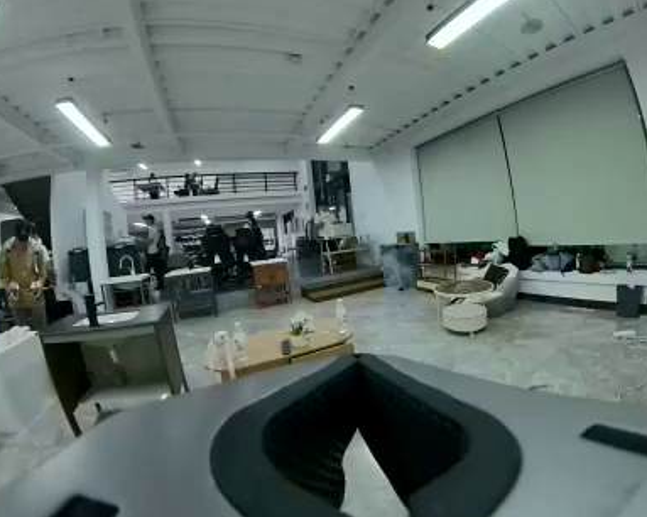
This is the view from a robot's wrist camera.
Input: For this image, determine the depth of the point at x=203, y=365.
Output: About 7.7ft
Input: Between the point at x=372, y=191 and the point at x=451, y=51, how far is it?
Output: About 11.8ft
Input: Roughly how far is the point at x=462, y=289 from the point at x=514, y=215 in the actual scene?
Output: About 4.3ft
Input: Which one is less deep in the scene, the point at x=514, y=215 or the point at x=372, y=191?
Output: The point at x=514, y=215
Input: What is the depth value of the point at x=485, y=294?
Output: About 7.6ft
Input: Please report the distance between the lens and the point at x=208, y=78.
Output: About 7.3ft
